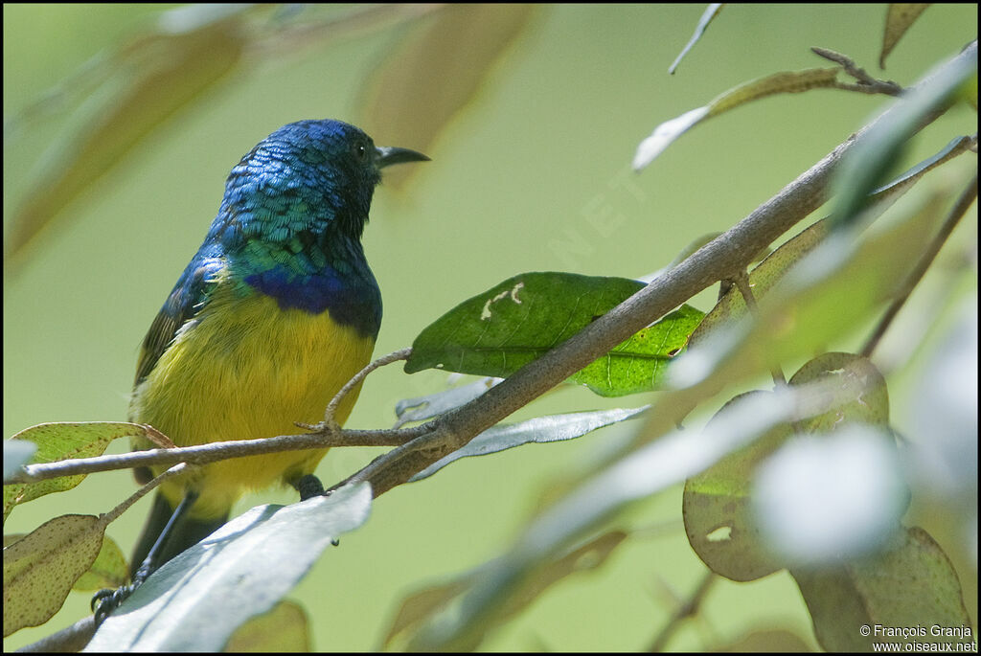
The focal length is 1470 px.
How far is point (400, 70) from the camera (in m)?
0.224
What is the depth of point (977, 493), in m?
0.136
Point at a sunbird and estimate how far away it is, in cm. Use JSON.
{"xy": [262, 328], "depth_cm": 22.5}
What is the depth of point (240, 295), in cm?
22.7
